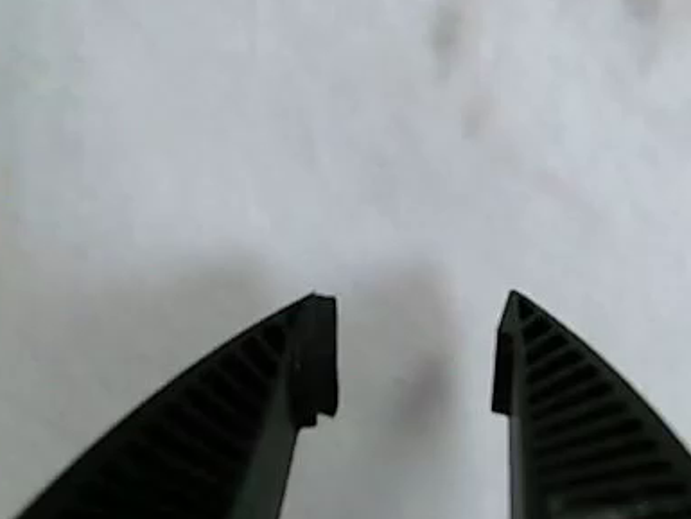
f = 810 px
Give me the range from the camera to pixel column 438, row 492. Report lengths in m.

Around 0.143 m.

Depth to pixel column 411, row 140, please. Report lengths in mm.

Around 148 mm.

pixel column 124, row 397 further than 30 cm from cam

No.

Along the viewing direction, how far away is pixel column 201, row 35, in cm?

Around 15.3 cm.

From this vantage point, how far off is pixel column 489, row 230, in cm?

Around 14.5 cm.

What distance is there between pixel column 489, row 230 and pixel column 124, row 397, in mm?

Around 74 mm.

